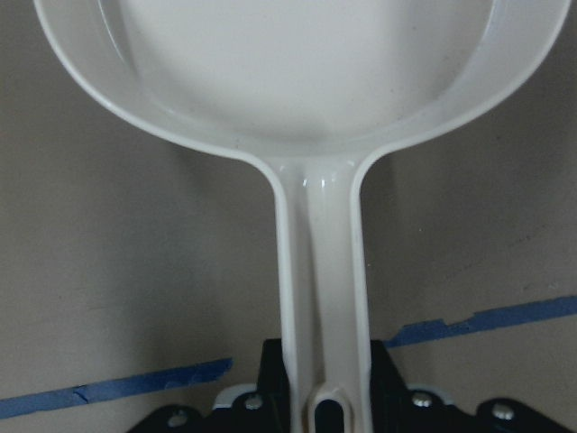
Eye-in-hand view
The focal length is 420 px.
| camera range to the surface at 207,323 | 0.219m |
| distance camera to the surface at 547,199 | 0.216m |
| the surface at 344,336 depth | 0.145m |
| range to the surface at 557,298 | 0.216m |
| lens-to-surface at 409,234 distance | 0.217m |
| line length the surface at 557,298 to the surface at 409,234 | 0.083m |
